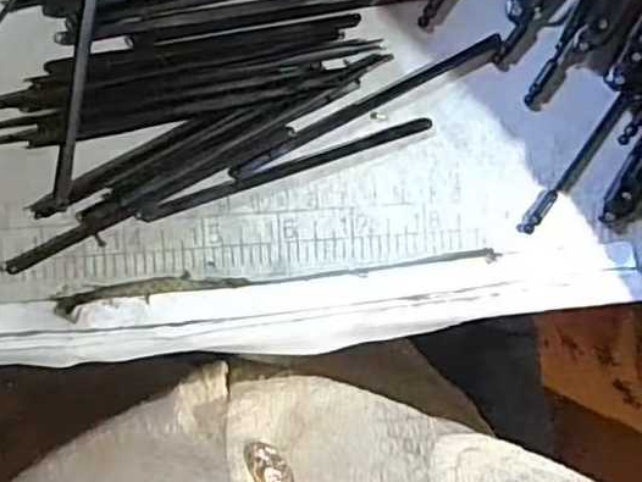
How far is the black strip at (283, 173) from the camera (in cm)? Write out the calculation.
Opposite edges: (138, 220), (433, 121)
Physical size ≈ 10.1 cm
Size in the image = √((433 - 138)² + (220 - 121)²) = 311 px
Focal length ≈ 770 px
Depth = focal length · physical size / size in the image = 770 · 10.1 / 311 = 25.0 cm
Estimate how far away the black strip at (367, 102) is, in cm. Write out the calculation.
Opposite edges: (229, 174), (500, 39)
Physical size ≈ 10.1 cm
Size in the image = √((500 - 229)² + (174 - 39)²) = 303 px
Depth = focal length · physical size / size in the image = 770 · 10.1 / 303 = 25.7 cm
